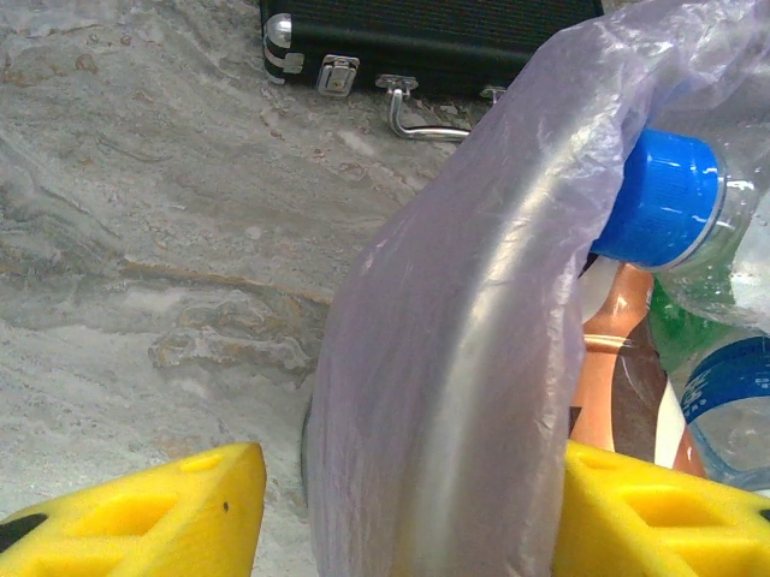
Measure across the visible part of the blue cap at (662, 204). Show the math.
Actual span ≈ 2.9 cm
Edges: (638, 265), (689, 137)
Span in pixels = √((689 − 638)² + (265 − 137)²) = 138 px
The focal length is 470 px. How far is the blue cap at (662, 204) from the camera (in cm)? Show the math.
Depth = focal length × actual span / span in pixels = 470 × 2.9 / 138 = 9.9 cm
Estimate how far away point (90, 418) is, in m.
0.289
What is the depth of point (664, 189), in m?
0.095
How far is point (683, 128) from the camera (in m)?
0.112
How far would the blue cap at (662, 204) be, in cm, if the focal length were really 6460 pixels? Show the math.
Depth = focal length × actual span / span in pixels = 6460 × 2.9 / 138 = 135.8 cm
